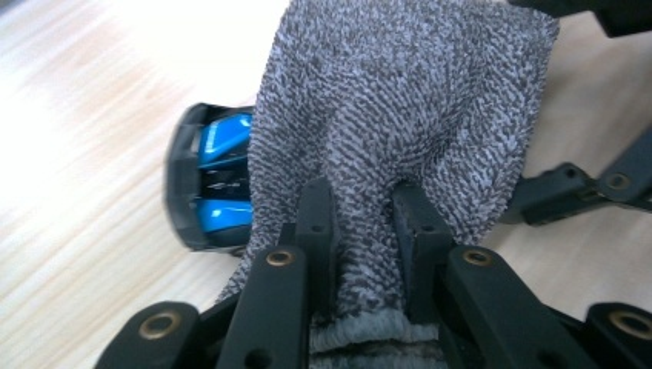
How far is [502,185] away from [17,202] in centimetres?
24.1

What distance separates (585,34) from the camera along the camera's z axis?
17.5 cm

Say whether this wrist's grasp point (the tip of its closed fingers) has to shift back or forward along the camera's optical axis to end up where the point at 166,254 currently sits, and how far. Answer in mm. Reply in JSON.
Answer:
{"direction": "forward", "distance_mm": 45}

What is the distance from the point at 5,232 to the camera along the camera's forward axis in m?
0.18

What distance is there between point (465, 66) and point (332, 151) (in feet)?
0.16

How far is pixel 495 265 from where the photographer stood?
0.220ft

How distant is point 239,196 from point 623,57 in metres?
0.20

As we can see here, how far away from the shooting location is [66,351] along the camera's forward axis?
0.15 metres

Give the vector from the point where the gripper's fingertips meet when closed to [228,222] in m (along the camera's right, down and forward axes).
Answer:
(-0.047, 0.007, 0.016)

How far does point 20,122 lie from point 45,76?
38mm

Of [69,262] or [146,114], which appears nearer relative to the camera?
[69,262]

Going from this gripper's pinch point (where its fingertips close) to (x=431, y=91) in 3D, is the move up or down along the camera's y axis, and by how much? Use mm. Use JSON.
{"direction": "up", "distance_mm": 35}

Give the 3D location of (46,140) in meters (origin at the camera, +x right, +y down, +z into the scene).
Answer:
(-0.170, -0.027, 0.202)

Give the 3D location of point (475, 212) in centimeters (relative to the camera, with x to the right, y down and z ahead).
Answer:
(4.3, 0.8, 9.6)

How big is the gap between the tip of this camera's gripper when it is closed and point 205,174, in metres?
0.07

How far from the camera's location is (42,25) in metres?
0.25

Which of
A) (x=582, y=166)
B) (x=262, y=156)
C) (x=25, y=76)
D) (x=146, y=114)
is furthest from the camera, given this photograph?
(x=25, y=76)

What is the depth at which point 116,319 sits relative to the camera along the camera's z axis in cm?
15.0

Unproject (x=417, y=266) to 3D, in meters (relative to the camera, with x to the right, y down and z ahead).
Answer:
(0.021, 0.019, 0.076)

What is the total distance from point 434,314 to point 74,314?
16.3cm

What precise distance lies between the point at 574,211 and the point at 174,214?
149 mm

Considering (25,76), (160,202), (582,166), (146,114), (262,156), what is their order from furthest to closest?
(25,76), (146,114), (160,202), (582,166), (262,156)

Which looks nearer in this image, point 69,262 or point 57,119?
point 69,262

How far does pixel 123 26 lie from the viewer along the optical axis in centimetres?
23.6

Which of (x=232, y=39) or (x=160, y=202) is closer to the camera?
(x=160, y=202)

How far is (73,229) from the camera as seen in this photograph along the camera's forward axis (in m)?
0.17

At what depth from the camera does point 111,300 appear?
0.15 meters
